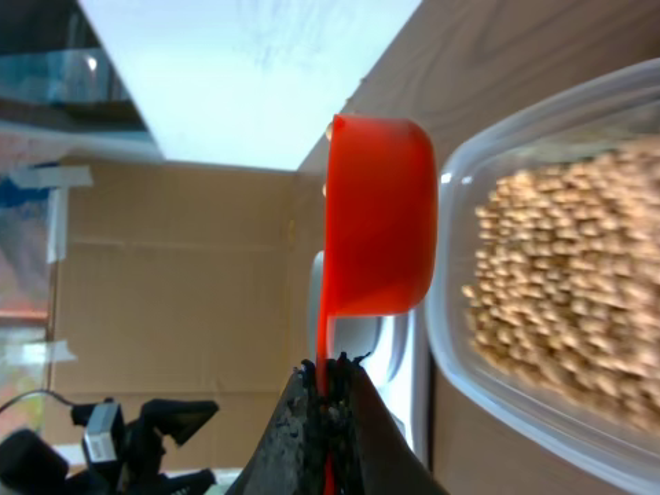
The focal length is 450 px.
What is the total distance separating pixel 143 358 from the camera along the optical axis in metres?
1.126

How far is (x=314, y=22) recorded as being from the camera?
49.1 cm

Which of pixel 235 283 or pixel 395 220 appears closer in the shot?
pixel 395 220

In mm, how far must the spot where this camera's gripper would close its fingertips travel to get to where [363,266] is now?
33

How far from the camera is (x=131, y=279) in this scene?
1.131m

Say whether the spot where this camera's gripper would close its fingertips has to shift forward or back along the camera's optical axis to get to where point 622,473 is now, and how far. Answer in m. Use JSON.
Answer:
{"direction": "forward", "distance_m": 0.031}

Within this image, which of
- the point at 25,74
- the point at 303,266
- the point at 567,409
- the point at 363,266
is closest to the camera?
the point at 363,266

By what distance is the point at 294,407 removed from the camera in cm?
8.0

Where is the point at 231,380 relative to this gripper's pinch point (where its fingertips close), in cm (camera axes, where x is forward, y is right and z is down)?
(107.4, -25.6, 31.5)

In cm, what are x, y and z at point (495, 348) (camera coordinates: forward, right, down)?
(20.6, 7.5, 4.6)

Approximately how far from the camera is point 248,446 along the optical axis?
117.3cm

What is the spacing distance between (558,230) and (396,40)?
40.2 cm

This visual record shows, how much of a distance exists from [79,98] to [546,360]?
127.9cm

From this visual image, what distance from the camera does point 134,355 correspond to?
1122 millimetres

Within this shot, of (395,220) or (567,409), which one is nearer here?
(395,220)

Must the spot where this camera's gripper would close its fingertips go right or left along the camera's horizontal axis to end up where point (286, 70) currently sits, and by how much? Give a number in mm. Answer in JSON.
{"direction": "left", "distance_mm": 57}

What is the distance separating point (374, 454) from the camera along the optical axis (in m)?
0.061

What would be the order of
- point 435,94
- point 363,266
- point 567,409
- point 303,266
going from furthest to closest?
1. point 303,266
2. point 435,94
3. point 567,409
4. point 363,266

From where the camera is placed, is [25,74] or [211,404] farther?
[25,74]

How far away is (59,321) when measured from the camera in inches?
43.13

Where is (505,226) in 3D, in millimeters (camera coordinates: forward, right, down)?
(213, 83, -10)

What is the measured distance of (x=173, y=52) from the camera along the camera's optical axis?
23.05 inches

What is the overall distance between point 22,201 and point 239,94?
756mm

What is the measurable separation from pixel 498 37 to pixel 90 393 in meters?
1.184

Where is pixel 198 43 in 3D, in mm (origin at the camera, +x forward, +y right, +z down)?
(555, -166, -258)

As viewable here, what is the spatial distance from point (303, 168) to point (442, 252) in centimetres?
90.5

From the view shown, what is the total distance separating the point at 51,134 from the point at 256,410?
898 millimetres
